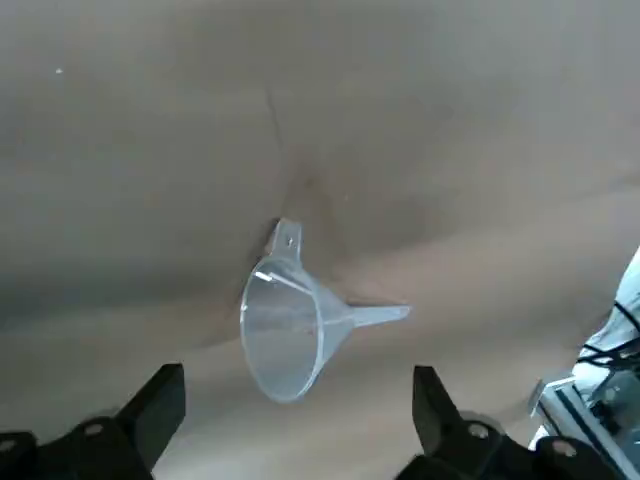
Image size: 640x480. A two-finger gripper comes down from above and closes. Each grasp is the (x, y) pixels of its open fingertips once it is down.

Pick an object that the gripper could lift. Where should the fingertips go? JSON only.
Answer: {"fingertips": [[235, 372], [360, 348]]}

